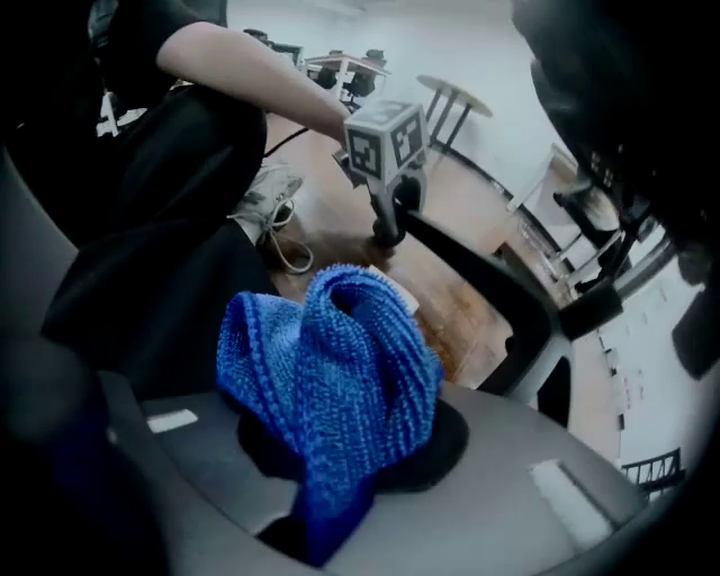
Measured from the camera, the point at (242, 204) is 8.3 inches away.
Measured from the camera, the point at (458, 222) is 22.3 inches away.
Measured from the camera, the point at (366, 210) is 16.6 inches away.
